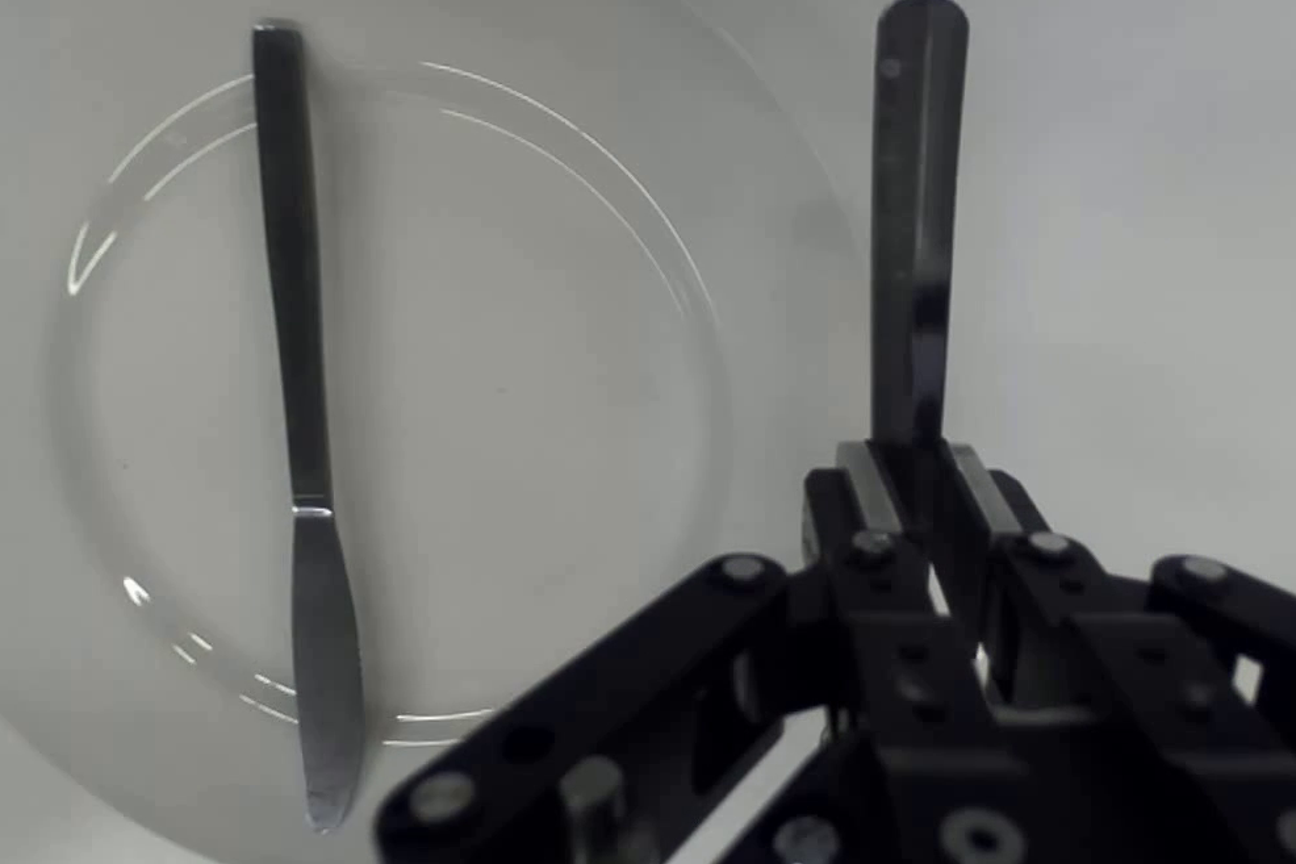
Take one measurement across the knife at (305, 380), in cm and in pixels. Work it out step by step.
True size: about 20.6 cm
Endpoints: (278, 24), (339, 823)
Size in pixels = sqrt((339 - 278)^2 + (823 - 24)^2) = 801 px
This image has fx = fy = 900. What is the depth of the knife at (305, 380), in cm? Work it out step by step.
Depth = focal length * true size / size in pixels = 900 * 20.6 / 801 = 23.1 cm
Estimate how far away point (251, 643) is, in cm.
25.2
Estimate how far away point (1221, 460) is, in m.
0.243
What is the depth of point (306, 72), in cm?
21.8
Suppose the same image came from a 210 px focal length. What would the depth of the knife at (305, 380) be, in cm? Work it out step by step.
Depth = focal length * true size / size in pixels = 210 * 20.6 / 801 = 5.4 cm
